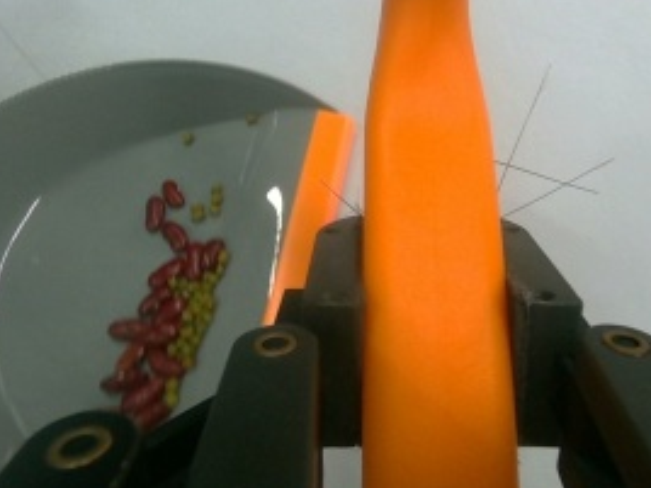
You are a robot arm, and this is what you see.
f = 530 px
Which of these is closer to the viewer: pixel x=589, y=379 or the dustpan at pixel x=15, y=328? pixel x=589, y=379
How far off is pixel x=438, y=336 from whoever took this picture? A rough figure will do. 78 millimeters
how far apart the brush handle at pixel x=436, y=241 and the dustpan at pixel x=15, y=328
A rough figure will do. 194 millimeters
Which is nearer in depth, pixel x=159, y=127 or pixel x=421, y=457? pixel x=421, y=457
What's the depth to the brush handle at pixel x=436, y=241? A rough figure will do. 84 millimeters
What is the true 3D distance from pixel x=421, y=457 to pixel x=438, y=336? A rough figure will do. 17 millimeters
So how far is pixel x=589, y=379 from pixel x=394, y=35? A rough figure will do. 71 millimeters
